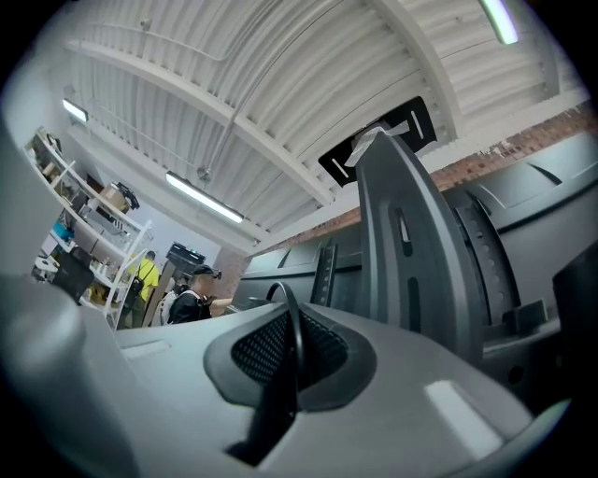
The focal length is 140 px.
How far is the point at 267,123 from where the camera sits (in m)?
1.045

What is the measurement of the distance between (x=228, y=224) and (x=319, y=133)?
218.2 cm

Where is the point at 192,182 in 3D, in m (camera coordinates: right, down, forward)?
(-1.621, -0.833, 1.773)

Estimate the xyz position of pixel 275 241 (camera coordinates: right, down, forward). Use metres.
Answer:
(-0.356, 0.062, 2.111)

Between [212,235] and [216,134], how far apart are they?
1.711 m

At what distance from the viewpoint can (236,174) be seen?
1.579 metres

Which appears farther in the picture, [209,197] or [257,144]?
[209,197]

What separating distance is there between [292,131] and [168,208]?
7.497 ft

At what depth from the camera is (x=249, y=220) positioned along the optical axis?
2378 mm

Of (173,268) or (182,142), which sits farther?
(173,268)

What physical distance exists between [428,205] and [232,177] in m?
1.960

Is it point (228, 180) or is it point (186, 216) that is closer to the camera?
point (228, 180)

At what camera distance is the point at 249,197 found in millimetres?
1891

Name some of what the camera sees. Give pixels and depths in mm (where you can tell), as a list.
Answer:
- thin black cable (295,325)
- tall upright column (402,243): 86 mm

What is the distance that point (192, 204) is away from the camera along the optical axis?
2123 millimetres

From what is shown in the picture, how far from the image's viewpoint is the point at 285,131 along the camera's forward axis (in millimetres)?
1089

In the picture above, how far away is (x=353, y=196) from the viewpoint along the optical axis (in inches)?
50.26

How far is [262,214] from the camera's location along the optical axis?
2159mm
